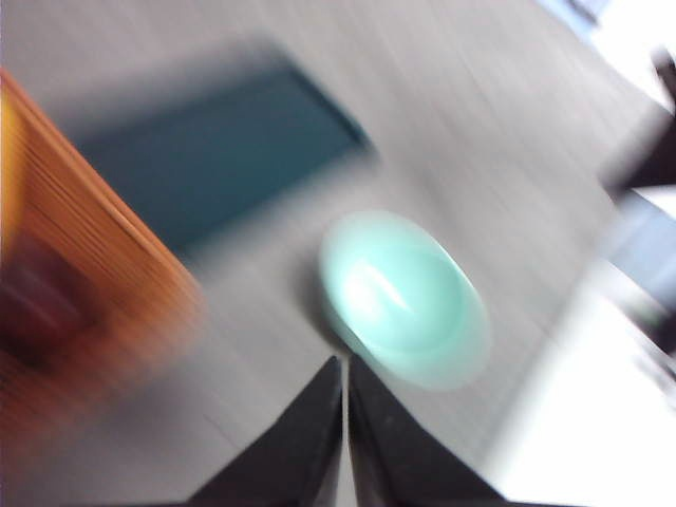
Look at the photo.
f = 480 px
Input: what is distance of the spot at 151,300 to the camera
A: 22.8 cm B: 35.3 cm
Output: B
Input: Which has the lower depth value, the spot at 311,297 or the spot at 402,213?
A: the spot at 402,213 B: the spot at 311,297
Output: B
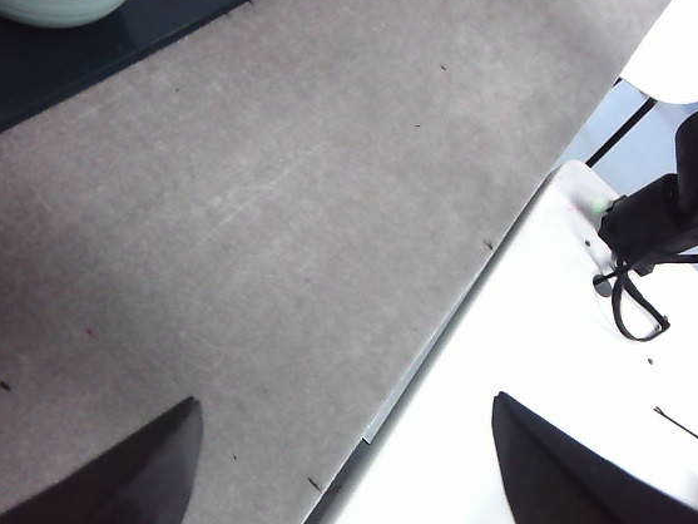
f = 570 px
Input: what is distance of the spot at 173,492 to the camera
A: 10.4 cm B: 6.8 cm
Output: A
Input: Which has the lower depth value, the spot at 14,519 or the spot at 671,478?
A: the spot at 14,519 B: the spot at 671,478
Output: A
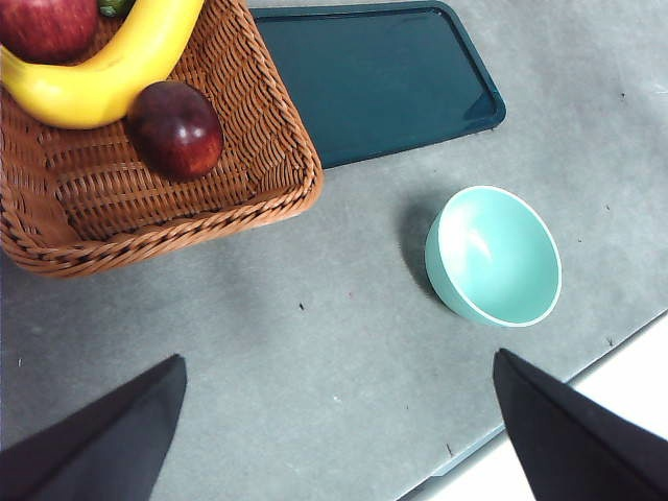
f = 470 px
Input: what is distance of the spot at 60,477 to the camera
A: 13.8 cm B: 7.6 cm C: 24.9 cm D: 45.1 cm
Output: B
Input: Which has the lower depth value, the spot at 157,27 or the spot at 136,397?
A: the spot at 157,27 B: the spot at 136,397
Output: B
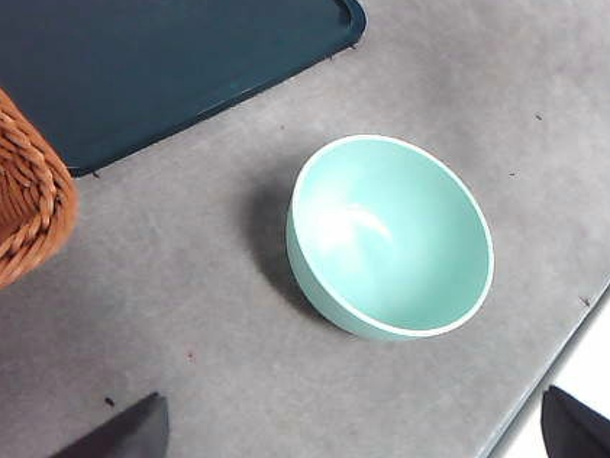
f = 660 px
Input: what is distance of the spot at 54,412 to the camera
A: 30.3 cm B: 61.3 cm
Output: A
